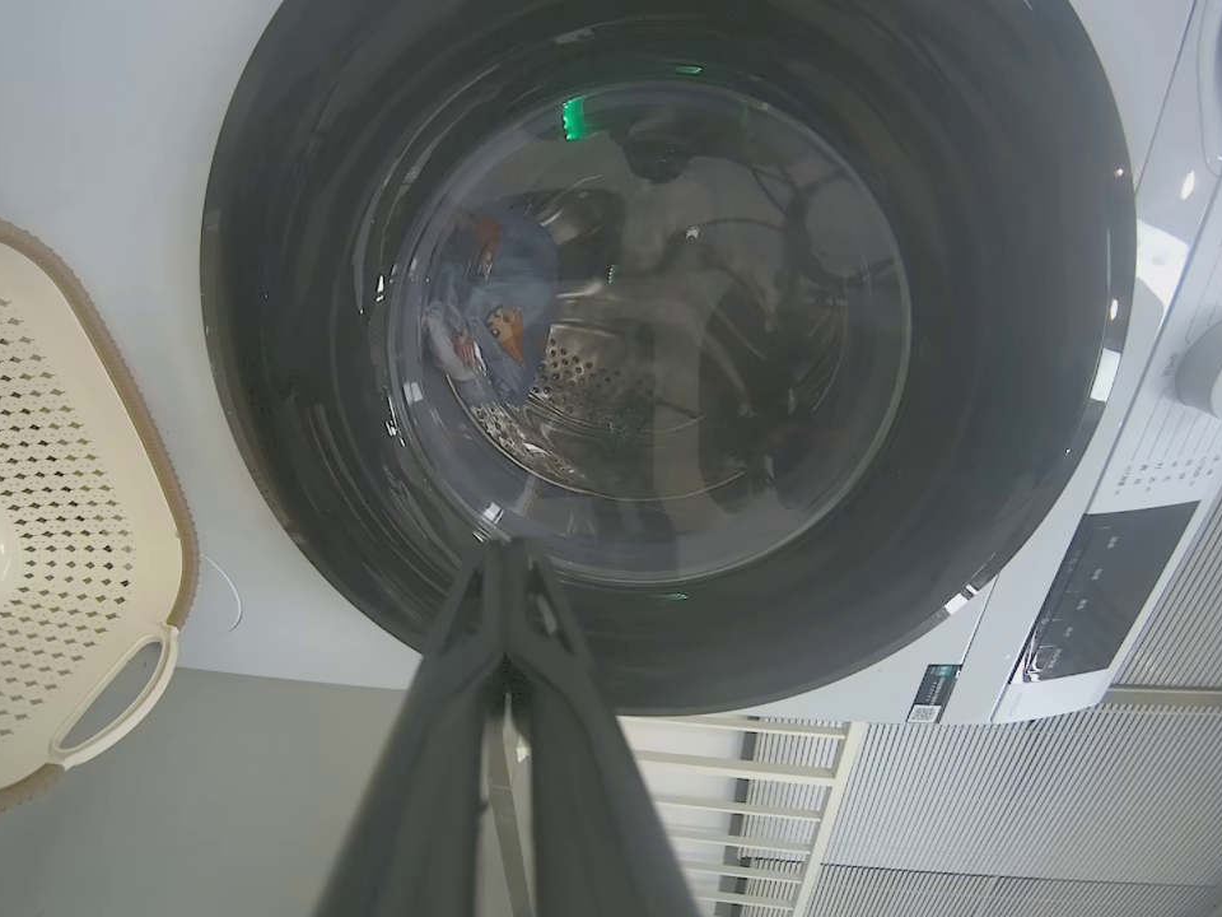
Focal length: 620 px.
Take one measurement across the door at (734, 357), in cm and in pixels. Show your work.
True size: about 42.5 cm
Endpoints: (211, 357), (1096, 357)
Apparent size = 1096 - 211 = 885 px
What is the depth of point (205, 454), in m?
0.424
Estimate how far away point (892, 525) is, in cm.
33.9
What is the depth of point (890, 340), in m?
0.308
